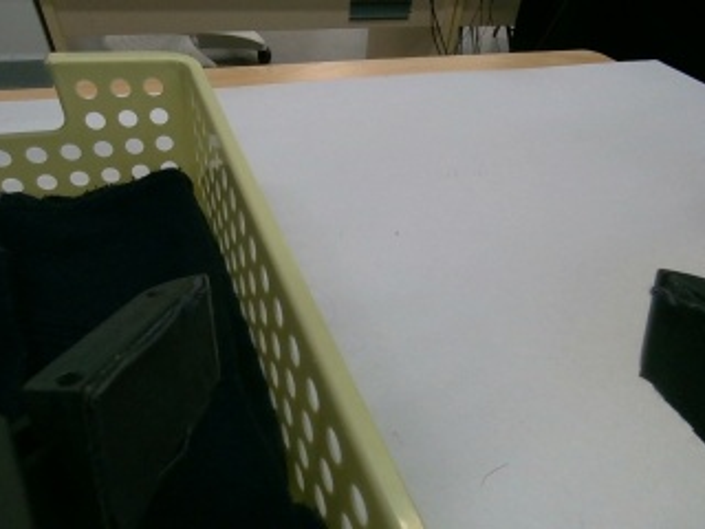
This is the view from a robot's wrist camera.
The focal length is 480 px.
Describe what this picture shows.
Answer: A yellow-green plastic basket with round holes holds dark fabric on a white-covered surface, with the gripper's dark fingers at the left and right.
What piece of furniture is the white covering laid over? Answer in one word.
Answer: Table
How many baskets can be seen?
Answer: Just one
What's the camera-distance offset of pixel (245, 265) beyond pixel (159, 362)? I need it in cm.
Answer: 10.7
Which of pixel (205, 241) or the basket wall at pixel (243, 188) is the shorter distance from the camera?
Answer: basket wall at pixel (243, 188)
